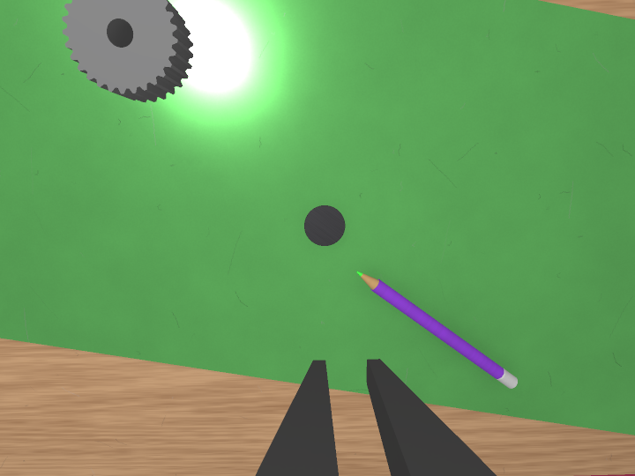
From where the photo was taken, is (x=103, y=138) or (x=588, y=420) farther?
(x=588, y=420)

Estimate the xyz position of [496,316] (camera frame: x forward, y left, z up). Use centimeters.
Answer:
(20.1, -10.4, -4.6)

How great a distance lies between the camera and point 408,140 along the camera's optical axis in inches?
7.12

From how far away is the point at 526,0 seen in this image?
16.8 cm

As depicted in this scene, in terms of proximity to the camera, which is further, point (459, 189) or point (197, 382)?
point (197, 382)

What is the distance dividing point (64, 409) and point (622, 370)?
1.120 ft

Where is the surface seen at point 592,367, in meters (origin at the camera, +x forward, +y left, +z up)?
(0.207, -0.165, -0.078)

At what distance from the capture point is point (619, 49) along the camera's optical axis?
0.567 ft

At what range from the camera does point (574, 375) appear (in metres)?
0.208

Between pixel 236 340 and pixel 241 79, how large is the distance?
14.4 centimetres

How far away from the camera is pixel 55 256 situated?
192 mm

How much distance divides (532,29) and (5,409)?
0.368 metres

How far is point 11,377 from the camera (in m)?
0.209

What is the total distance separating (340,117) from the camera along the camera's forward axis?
179mm

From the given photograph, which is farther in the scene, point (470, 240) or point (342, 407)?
point (342, 407)

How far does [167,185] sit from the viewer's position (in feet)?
0.607

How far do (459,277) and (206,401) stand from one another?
169 mm
